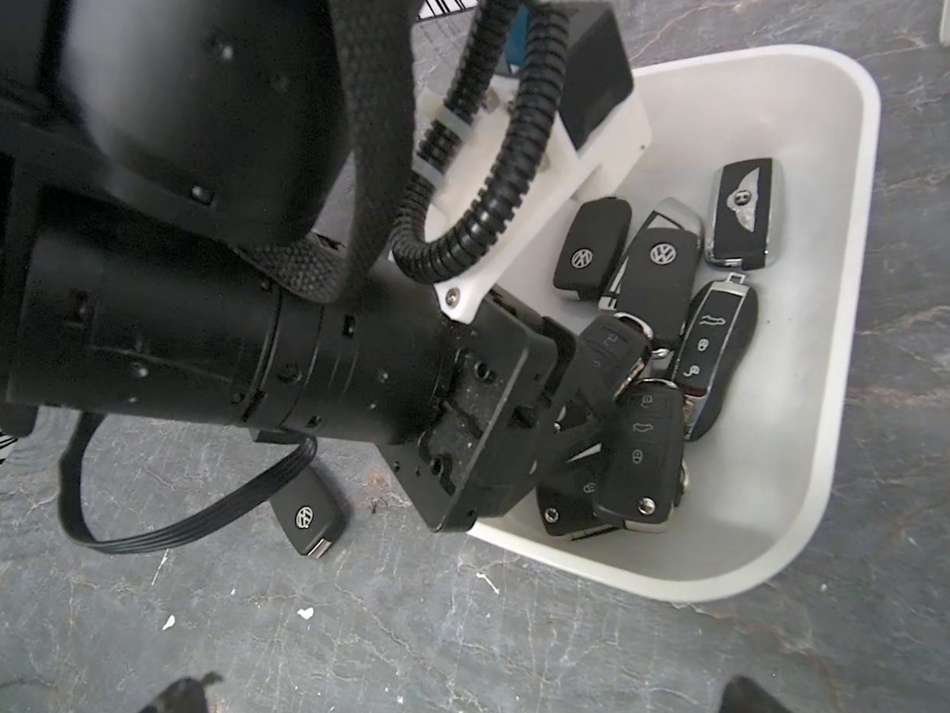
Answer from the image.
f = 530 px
If the gripper closed right now aiming at the car key @ (726, 303), on which side of the car key @ (726, 303), from the camera's view, would the gripper close, left or right?
Left
Which half of the frame is the better place to drop a tool that must not touch the car key @ (726, 303), left or right?
Left
